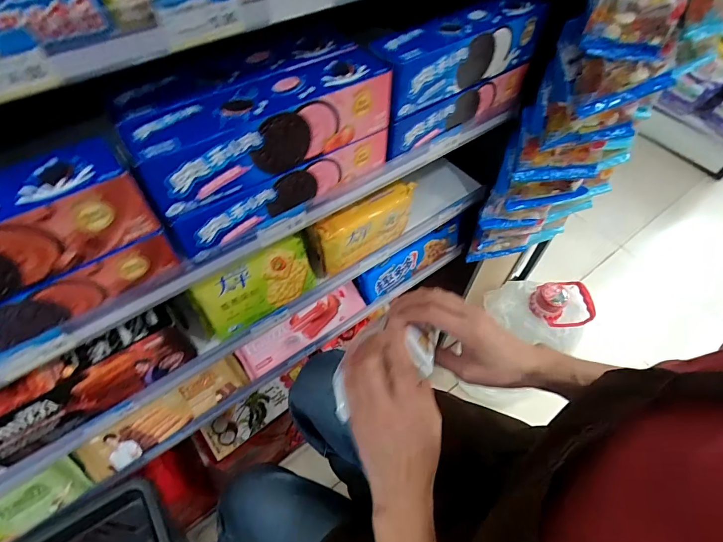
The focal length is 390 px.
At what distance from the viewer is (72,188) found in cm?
23.4

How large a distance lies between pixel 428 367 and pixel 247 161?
0.237 metres

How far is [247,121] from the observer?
0.908 ft

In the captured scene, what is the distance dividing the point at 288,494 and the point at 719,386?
1.651ft

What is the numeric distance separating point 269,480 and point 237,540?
0.308 feet

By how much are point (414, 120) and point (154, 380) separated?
1.260 ft

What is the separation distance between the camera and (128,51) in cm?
21.9

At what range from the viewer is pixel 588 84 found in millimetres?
434

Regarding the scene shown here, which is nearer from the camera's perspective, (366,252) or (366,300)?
(366,252)

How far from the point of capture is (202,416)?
21.44 inches

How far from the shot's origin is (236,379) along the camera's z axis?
0.562 meters

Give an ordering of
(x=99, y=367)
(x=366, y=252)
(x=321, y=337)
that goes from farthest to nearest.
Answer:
(x=321, y=337) → (x=366, y=252) → (x=99, y=367)

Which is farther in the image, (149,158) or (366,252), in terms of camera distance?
(366,252)

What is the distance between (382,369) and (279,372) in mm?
320

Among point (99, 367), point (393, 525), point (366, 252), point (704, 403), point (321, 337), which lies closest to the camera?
point (704, 403)

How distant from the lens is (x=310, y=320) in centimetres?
60.0

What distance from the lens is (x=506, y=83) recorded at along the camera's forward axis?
1.454 feet

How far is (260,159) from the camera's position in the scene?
30.3 centimetres

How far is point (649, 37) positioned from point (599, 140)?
0.124 metres

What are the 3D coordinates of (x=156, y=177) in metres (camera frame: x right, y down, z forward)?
(-0.137, -0.063, 0.261)

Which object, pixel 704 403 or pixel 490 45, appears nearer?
pixel 704 403

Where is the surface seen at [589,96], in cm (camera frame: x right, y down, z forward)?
(25.2, -19.2, 42.8)

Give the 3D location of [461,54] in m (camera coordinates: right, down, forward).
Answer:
(0.092, -0.199, 0.357)
